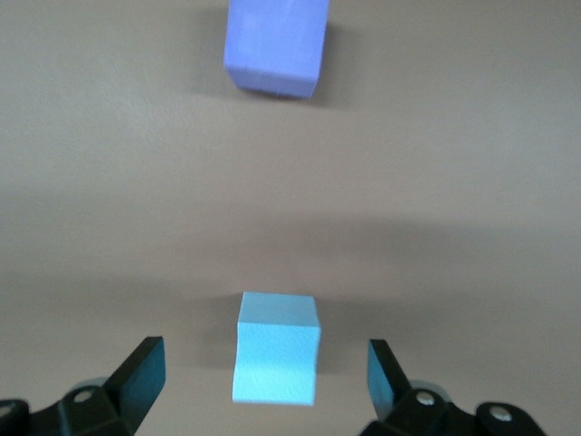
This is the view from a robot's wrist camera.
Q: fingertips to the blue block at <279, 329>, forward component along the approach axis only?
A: 80mm
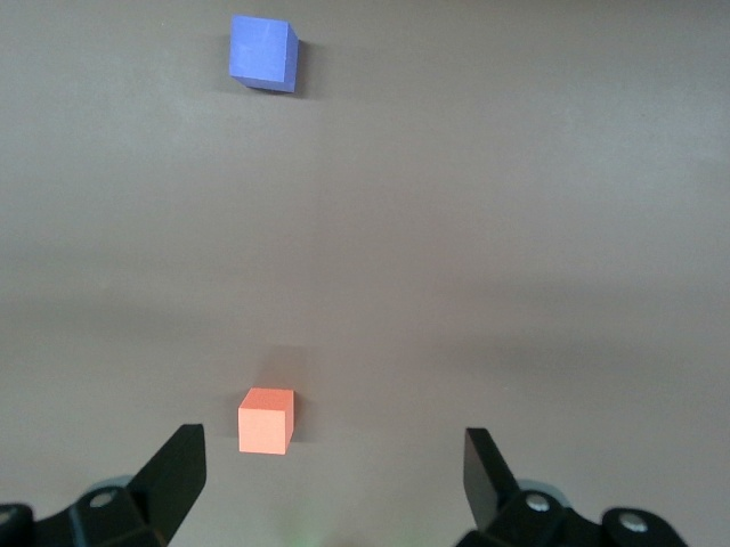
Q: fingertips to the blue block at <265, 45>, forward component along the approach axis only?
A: 333mm
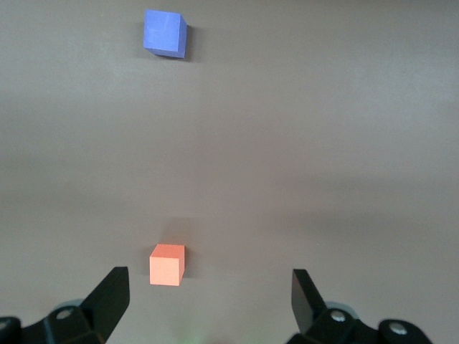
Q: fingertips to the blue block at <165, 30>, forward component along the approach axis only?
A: 334mm
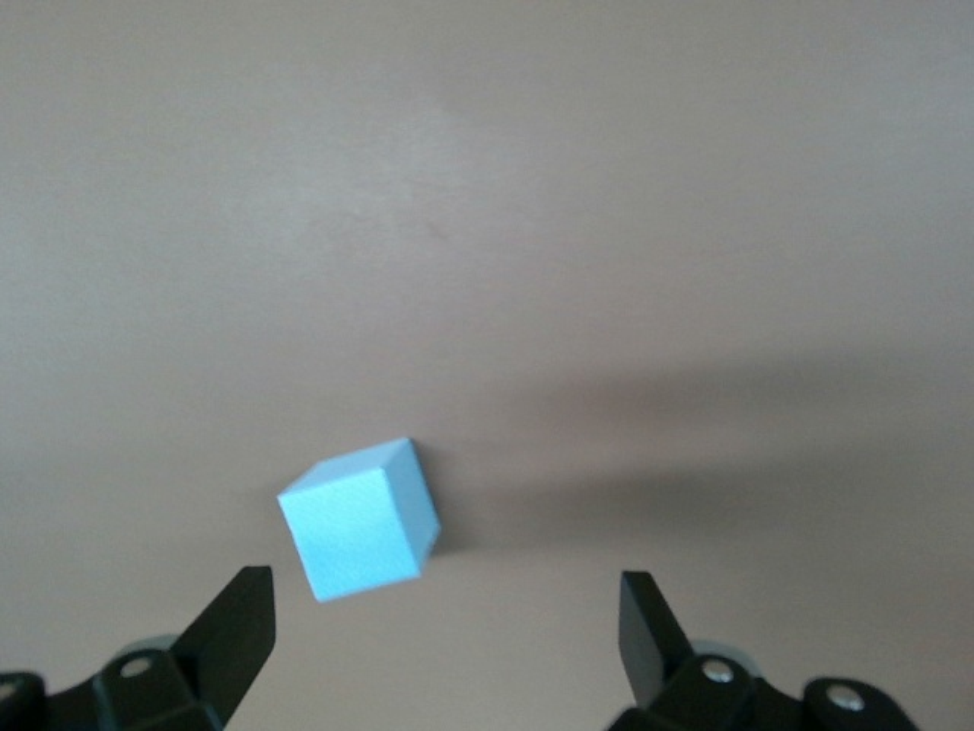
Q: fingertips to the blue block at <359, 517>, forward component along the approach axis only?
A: 128mm
